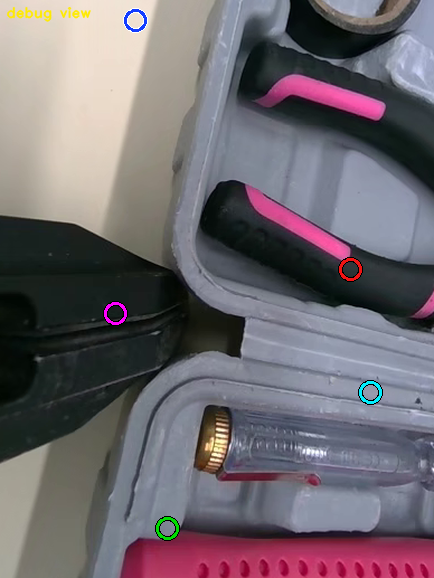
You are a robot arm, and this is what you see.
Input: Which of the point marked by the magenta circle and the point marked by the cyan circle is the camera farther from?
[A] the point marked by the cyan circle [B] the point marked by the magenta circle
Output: [A]
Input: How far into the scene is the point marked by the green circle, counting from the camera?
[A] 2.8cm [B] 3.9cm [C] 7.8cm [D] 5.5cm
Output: [C]
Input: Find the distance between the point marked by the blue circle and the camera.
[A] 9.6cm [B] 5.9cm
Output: [A]
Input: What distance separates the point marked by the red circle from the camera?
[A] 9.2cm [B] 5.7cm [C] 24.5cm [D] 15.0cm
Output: [A]
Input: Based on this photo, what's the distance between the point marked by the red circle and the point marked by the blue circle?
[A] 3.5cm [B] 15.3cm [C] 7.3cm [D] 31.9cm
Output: [C]
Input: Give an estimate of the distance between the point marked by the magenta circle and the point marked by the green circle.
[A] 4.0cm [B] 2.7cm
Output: [A]
